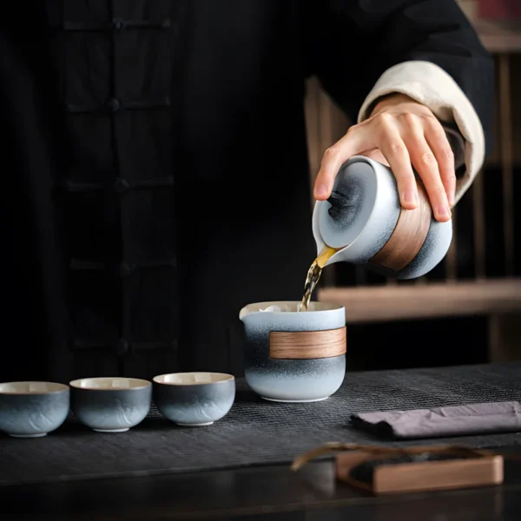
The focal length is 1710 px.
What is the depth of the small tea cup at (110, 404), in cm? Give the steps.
Edge pixels: (71, 404), (150, 404)
True size ≈ 6.2 cm
Apparent size = 150 − 71 = 79 px
Distance = focal length × true size ÷ apparent size = 1710 × 6.2 ÷ 79 = 134.2 cm
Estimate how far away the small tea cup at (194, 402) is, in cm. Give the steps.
Edge pixels: (154, 400), (235, 397)
True size ≈ 6.4 cm
Apparent size = √((235 − 154)² + (400 − 397)²) = 81 px
Distance = focal length × true size ÷ apparent size = 1710 × 6.4 ÷ 81 = 135.1 cm
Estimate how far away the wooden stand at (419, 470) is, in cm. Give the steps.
Edge pixels: (336, 472), (503, 472)
True size ≈ 11.8 cm
Apparent size = 503 − 336 = 167 px
Distance = focal length × true size ÷ apparent size = 1710 × 11.8 ÷ 167 = 120.8 cm
